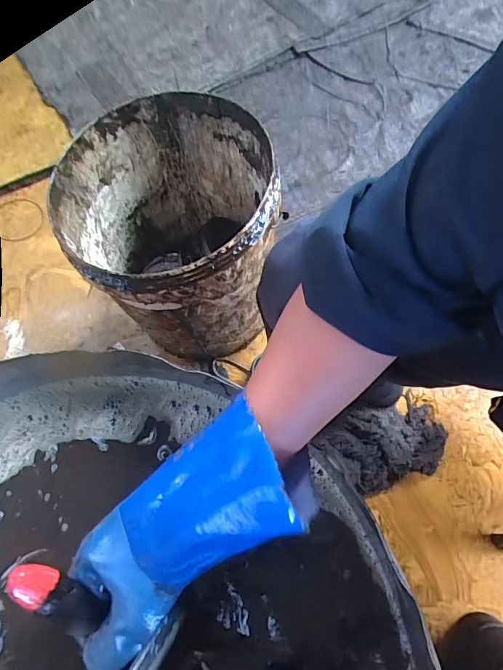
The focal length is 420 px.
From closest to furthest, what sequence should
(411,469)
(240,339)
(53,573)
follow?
(53,573) < (411,469) < (240,339)

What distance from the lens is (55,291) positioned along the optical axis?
881 millimetres

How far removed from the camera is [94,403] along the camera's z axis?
45.4 cm

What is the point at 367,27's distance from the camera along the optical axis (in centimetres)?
88.7

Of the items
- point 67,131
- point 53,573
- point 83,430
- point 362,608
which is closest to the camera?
point 53,573

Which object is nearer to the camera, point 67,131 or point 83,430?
point 83,430

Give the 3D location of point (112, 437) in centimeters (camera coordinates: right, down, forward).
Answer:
(-14.3, 10.6, 43.8)

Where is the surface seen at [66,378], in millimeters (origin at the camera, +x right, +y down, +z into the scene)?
(-202, 48, 464)

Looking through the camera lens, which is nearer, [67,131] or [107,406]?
[107,406]

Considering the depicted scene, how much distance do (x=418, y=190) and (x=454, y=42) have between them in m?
0.85

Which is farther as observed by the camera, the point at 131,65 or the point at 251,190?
the point at 131,65

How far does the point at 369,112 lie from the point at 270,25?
0.35m

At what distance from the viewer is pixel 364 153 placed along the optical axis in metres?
0.87

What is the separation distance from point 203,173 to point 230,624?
25.34 inches

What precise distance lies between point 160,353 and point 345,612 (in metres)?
0.54

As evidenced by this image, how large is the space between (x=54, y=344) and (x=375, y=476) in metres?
0.61

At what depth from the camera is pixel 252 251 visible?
1.783 feet

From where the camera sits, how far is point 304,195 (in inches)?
34.79

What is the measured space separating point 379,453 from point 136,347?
1.558 ft

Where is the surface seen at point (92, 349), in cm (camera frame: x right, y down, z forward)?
(-29.9, 2.7, 79.9)

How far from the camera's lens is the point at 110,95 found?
1.06 metres

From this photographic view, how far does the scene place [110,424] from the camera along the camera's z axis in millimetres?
442

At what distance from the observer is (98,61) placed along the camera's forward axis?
1.10m
